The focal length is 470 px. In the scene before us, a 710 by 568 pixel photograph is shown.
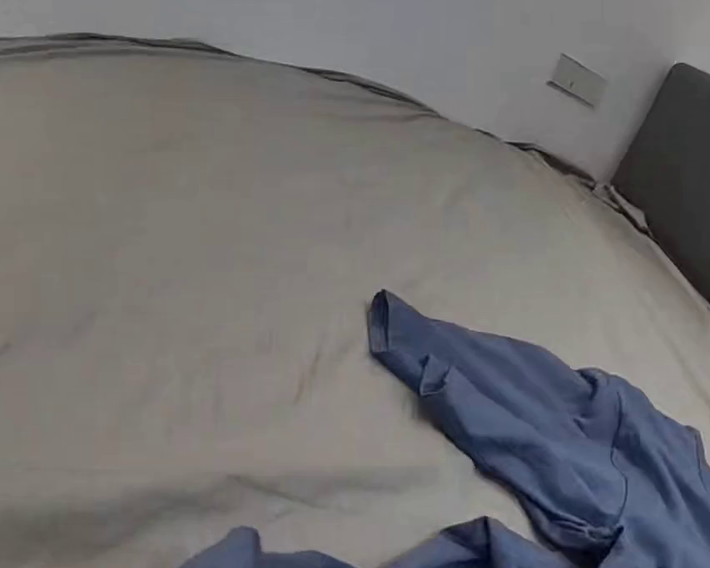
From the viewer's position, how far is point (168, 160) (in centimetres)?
46.1

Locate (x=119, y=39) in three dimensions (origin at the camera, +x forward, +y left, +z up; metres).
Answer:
(0.962, 0.503, 0.619)

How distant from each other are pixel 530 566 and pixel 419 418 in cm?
10.9

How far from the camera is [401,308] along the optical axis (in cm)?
34.7

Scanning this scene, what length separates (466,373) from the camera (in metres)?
0.32

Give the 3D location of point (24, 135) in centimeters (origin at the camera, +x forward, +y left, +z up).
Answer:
(43.8, 35.0, 19.4)

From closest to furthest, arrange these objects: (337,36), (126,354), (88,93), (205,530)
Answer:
(205,530) < (126,354) < (88,93) < (337,36)

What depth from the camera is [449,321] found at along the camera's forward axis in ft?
1.25

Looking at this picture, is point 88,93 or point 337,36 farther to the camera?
point 337,36

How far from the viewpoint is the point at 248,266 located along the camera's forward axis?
34.4 cm

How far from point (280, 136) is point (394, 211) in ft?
0.67

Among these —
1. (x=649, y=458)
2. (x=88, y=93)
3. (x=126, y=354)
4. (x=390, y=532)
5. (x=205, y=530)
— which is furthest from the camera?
(x=88, y=93)

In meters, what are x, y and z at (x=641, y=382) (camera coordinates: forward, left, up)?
(0.451, -0.310, -0.082)

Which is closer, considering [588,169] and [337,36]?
[337,36]

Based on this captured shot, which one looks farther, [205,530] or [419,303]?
[419,303]

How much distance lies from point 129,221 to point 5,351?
0.530ft

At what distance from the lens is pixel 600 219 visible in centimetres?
99.1

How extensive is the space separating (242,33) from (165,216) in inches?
34.57

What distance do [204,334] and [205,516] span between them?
11.9 centimetres

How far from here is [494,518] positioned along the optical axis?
0.24 metres

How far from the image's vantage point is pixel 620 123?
129.4 cm

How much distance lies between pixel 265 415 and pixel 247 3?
42.54 inches

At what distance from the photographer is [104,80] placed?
26.50 inches
